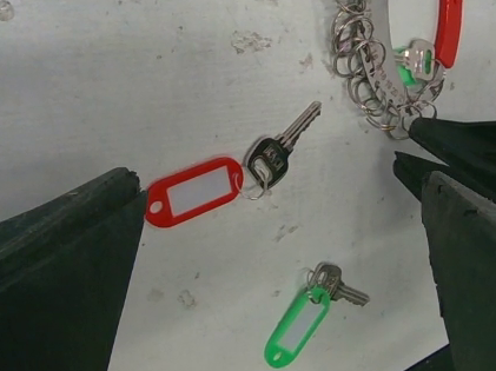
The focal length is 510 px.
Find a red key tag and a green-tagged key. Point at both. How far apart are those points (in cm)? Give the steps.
Red key tag: pixel (190, 192), depth ≈ 22.7 cm
Green-tagged key: pixel (304, 316), depth ≈ 27.9 cm
Difference across the image ≈ 9.1 cm
Depth difference = 27.9 - 22.7 = 5.2 cm
Distance = sqrt(difference across the image^2 + depth difference^2) = sqrt(9.1^2 + 5.2^2) = 10.5 cm
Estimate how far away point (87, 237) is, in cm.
11.0
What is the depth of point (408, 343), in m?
0.347
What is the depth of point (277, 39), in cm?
24.6
